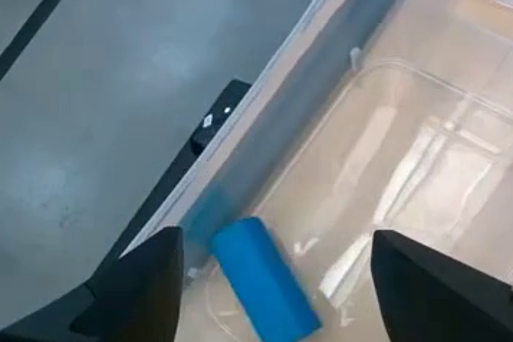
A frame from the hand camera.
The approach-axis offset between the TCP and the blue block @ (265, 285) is 8.9 cm.
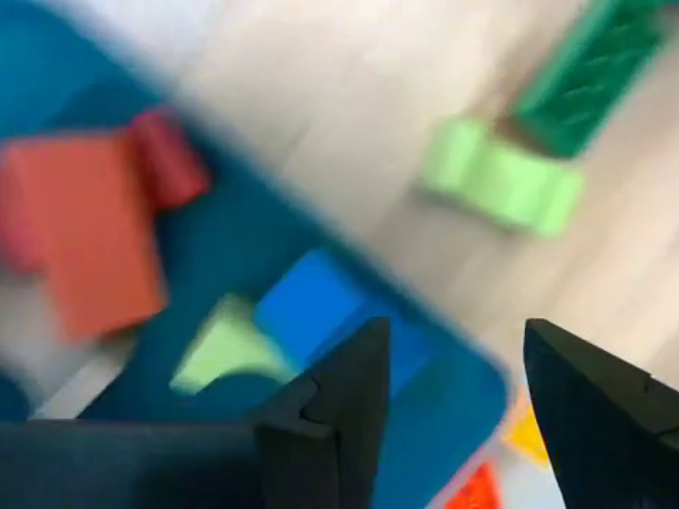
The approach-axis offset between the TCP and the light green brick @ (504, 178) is 10.0 cm.
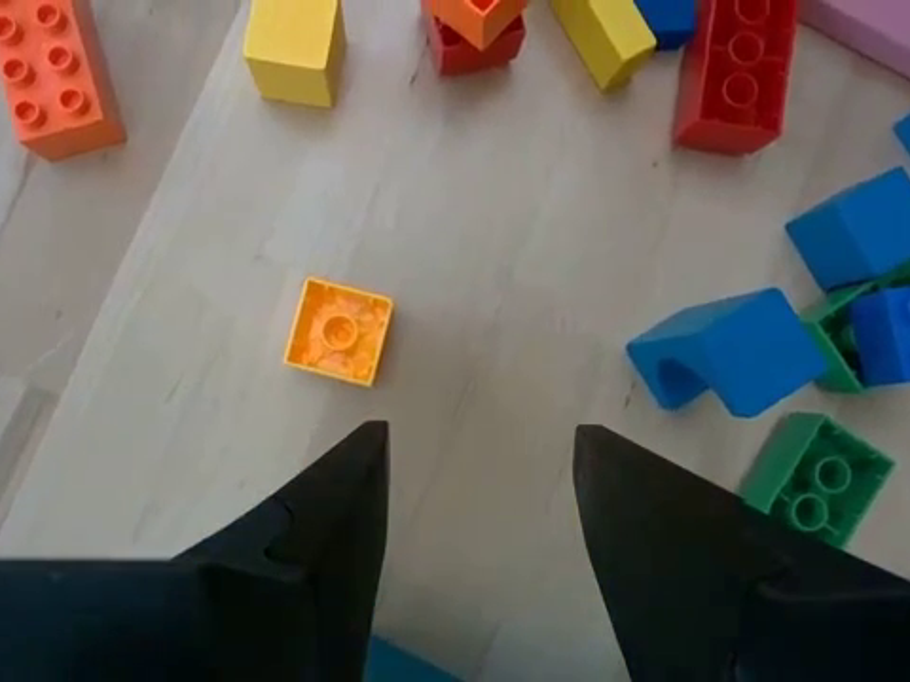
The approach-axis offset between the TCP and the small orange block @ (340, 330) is 11.1 cm.
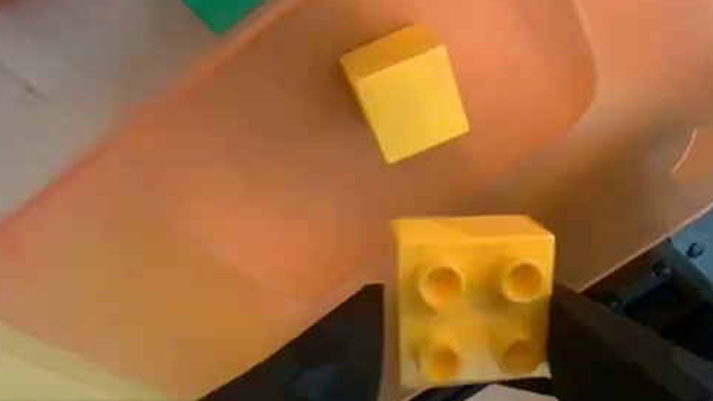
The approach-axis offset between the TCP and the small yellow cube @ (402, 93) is 5.2 cm.
